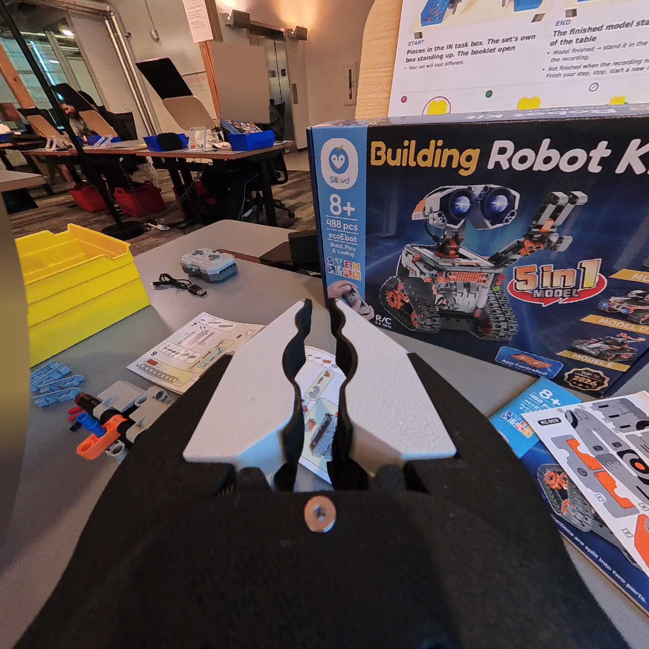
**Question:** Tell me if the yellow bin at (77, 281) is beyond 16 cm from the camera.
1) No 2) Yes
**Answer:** 2)

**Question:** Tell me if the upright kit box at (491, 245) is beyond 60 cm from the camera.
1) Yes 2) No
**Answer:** 2)

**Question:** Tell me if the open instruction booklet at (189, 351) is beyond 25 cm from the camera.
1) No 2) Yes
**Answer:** 2)

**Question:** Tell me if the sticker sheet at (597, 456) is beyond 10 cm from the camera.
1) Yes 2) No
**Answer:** 1)

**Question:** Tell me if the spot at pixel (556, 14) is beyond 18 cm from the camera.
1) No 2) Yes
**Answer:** 2)

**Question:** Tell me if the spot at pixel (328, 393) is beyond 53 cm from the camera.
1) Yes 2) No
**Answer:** 2)

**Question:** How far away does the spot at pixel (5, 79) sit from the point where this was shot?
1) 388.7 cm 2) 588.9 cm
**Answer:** 1)

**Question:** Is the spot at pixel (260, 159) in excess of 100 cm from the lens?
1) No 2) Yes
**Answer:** 2)

